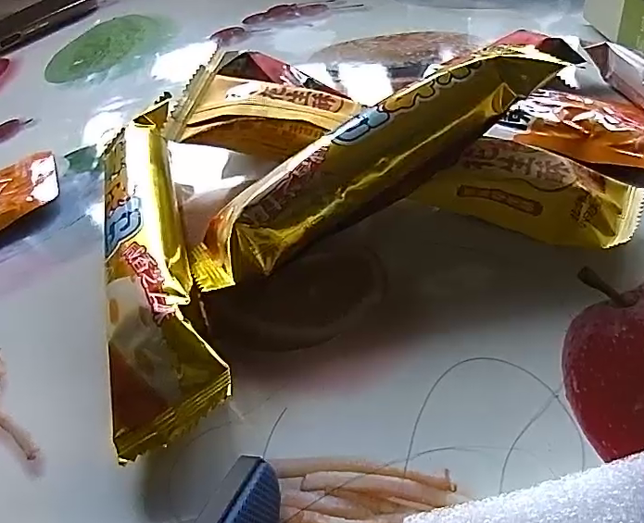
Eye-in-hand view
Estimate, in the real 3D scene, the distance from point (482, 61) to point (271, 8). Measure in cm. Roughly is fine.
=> about 20 cm
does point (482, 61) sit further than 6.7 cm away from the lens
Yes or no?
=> yes
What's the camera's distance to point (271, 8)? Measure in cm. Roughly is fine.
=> about 32 cm
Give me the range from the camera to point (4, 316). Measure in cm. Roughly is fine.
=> about 17 cm
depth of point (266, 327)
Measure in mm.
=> about 154 mm
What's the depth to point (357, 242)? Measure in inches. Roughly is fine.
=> about 7 in
